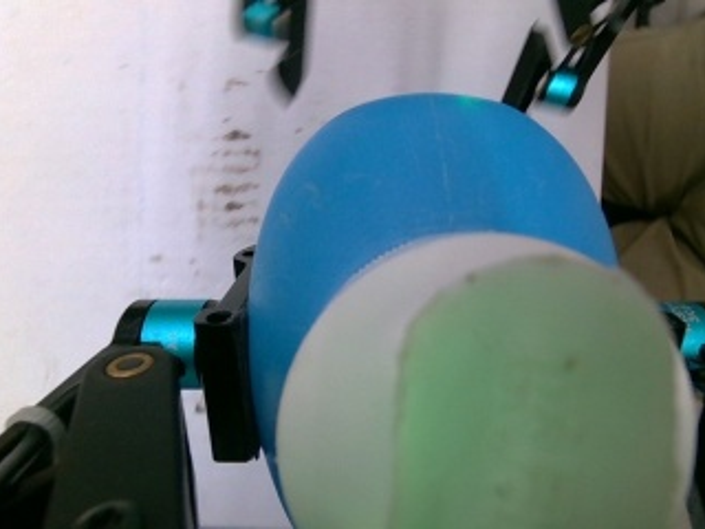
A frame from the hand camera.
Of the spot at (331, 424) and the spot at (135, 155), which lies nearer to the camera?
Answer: The spot at (331, 424)
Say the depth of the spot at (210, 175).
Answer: ~313 mm
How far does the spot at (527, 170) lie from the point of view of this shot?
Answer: ~81 mm
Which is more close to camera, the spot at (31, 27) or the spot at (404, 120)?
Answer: The spot at (404, 120)
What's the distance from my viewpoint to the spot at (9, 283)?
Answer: ~320 mm
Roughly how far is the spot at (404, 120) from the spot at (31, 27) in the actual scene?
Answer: ~334 mm
